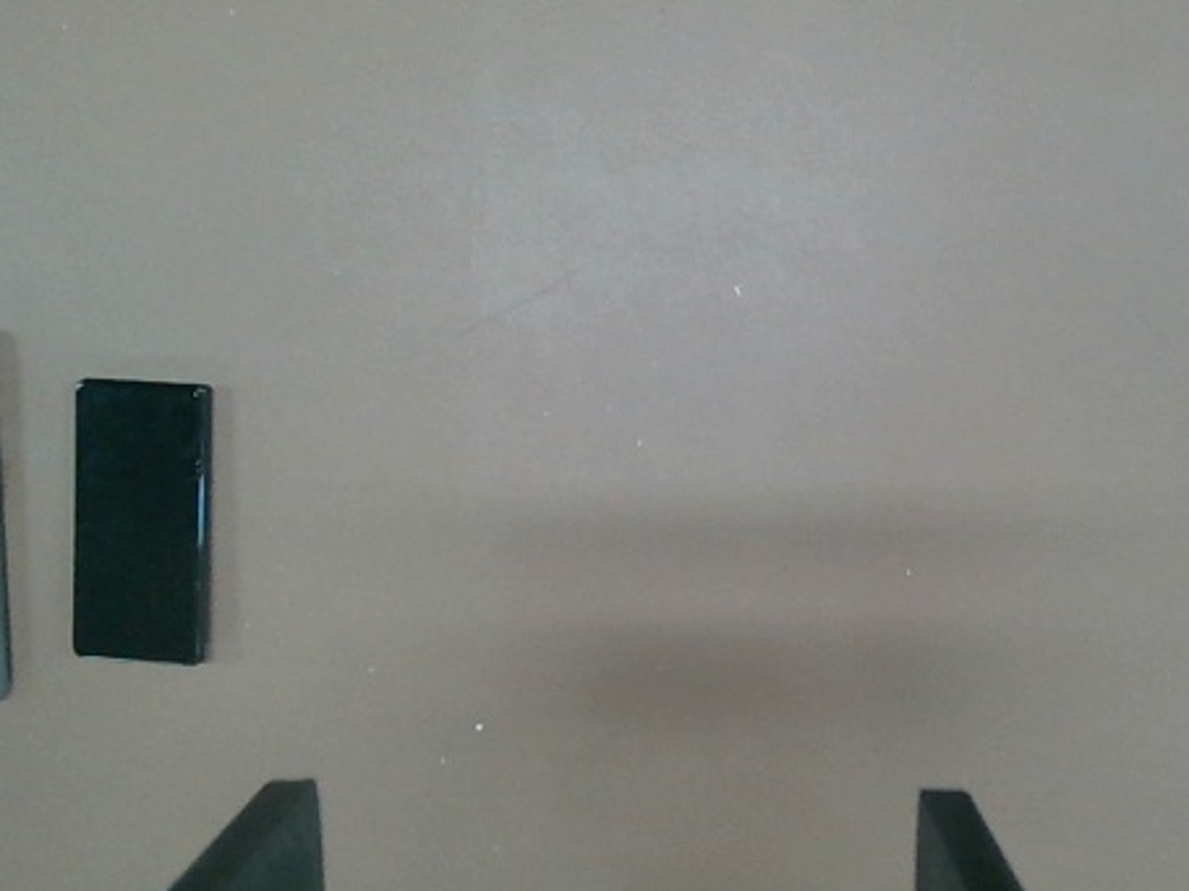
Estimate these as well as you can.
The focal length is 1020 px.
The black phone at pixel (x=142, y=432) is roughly 7 centimeters across.
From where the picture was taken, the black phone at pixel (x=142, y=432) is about 55 centimeters away.
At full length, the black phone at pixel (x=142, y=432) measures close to 16 centimeters.
